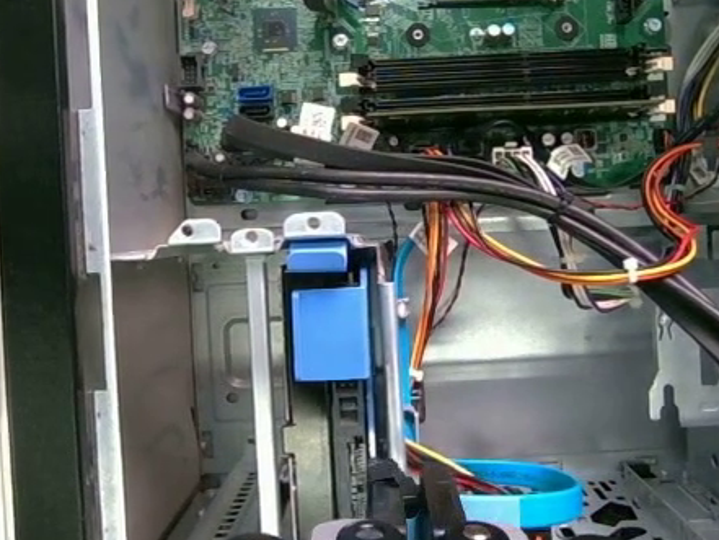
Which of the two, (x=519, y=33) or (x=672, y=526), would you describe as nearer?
(x=672, y=526)

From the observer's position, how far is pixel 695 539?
0.25 metres

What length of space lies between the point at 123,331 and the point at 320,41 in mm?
170

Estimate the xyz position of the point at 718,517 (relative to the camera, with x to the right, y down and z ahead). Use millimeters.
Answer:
(159, 110, 286)

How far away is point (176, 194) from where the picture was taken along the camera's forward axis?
0.31 metres

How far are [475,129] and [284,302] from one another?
153mm

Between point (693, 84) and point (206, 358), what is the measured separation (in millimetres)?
281

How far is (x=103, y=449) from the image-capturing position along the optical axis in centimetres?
17.8

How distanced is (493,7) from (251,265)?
0.677 ft

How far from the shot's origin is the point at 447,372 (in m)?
0.34

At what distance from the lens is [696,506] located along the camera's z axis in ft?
0.98

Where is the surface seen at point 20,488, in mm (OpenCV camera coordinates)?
(-88, 57, 172)

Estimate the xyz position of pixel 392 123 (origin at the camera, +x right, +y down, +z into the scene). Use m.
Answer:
(0.015, -0.069, 0.301)

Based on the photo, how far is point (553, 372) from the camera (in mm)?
339

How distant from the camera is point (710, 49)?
303 millimetres

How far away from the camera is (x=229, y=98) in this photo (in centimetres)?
32.0

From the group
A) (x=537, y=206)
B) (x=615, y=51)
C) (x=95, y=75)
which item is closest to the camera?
(x=95, y=75)

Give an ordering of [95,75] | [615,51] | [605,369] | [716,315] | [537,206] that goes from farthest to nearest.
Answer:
[605,369]
[615,51]
[537,206]
[716,315]
[95,75]

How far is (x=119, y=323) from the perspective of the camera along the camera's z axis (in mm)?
240

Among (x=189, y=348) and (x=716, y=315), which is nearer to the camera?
(x=716, y=315)

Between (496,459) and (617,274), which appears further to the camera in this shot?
(496,459)

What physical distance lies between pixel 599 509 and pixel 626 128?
184mm

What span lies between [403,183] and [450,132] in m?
0.07
